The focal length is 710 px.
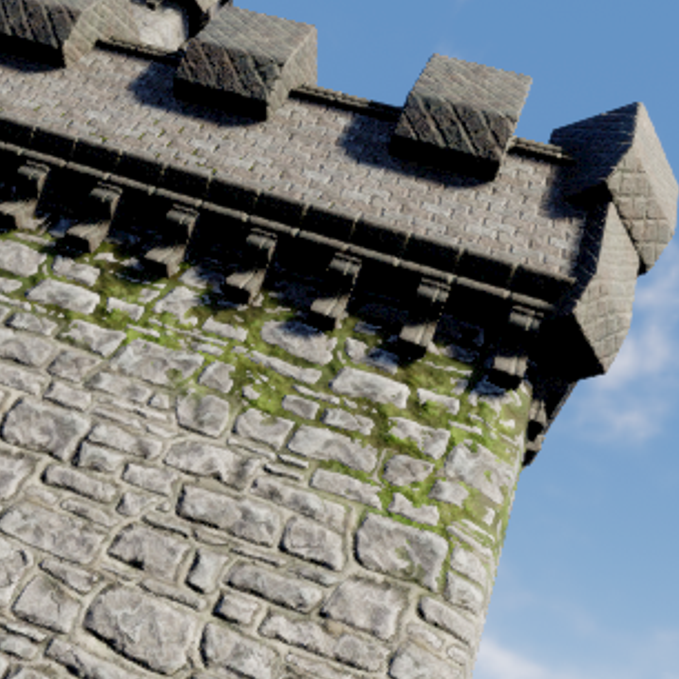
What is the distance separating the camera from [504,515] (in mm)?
6952

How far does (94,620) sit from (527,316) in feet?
17.7

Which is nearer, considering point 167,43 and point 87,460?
point 87,460

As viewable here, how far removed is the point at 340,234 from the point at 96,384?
10.8ft

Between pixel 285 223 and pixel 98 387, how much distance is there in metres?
3.01

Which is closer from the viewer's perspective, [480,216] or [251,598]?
[251,598]

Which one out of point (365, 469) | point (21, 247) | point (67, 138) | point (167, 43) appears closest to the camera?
point (365, 469)

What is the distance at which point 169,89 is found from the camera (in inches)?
402

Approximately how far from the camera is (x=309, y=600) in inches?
219

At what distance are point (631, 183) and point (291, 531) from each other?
20.0 feet

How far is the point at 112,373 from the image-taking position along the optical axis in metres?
7.02

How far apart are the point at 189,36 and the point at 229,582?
23.0m

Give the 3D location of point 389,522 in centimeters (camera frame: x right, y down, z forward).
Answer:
(43, 164, 625)

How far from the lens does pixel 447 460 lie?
687 centimetres

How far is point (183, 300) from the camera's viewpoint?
26.1 ft

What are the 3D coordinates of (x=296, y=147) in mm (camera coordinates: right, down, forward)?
(-611, -2334, 9550)

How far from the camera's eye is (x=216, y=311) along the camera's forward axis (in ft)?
25.9

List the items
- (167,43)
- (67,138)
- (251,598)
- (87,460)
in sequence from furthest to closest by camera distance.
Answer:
(167,43) → (67,138) → (87,460) → (251,598)

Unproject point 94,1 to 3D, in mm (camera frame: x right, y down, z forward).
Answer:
(-3510, -4650, 10615)

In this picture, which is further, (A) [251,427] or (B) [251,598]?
(A) [251,427]

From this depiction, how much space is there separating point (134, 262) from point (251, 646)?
4.82 metres

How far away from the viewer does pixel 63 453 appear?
6226 mm

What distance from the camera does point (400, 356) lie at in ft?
25.6
